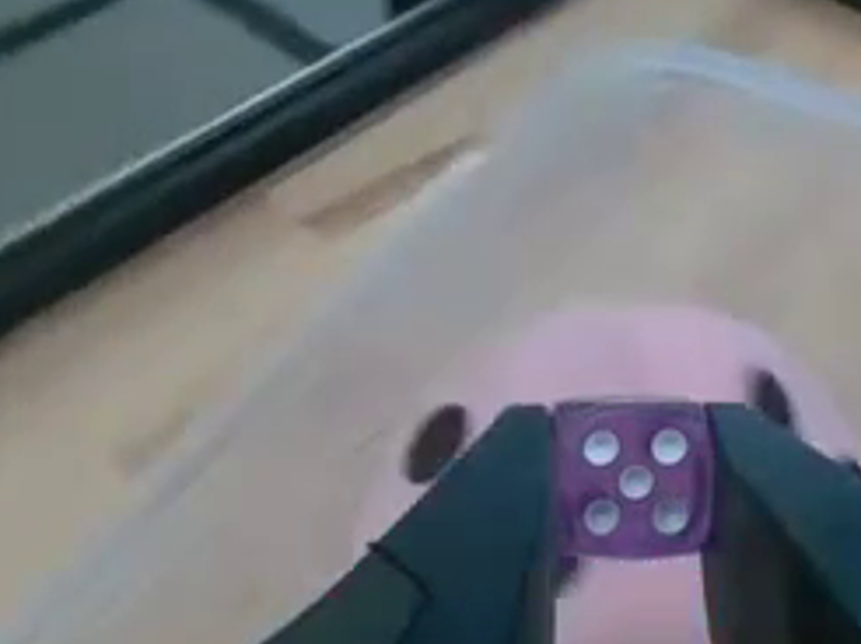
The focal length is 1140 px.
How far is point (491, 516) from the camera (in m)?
0.079
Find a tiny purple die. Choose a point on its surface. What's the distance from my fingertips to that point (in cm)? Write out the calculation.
Where the fingertips would meet: at (634, 457), depth ≈ 11.0 cm
Tiny purple die: at (635, 446), depth ≈ 10.0 cm
Ahead = object depth − fingertip depth = 10.0 − 11.0 = -1.0 cm
Right of the fingertips ≈ -0.1 cm
Down from the fingertips ≈ -0.3 cm
Straight-line distance = √(ahead² + right² + down²) = √((-1.0)² + (-0.1)² + (-0.3)²) = 1.0 cm
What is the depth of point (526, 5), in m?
0.553
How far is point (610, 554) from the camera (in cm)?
9.9
